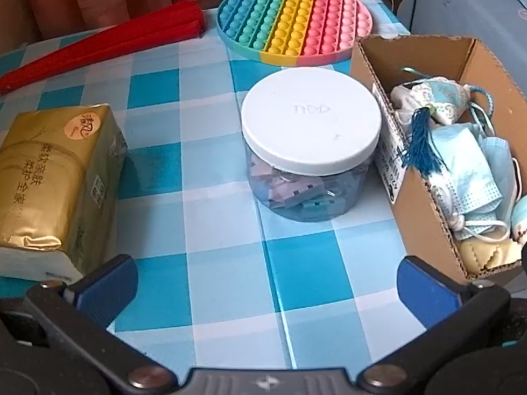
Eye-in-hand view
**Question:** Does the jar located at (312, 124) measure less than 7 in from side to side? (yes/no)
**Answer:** yes

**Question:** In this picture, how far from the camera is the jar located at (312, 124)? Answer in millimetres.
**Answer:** 269 mm

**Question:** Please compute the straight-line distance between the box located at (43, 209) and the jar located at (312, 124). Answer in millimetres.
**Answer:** 192 mm

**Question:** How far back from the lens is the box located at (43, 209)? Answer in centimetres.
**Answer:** 23.8 cm

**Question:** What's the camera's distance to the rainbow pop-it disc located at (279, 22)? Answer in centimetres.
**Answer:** 46.8 cm

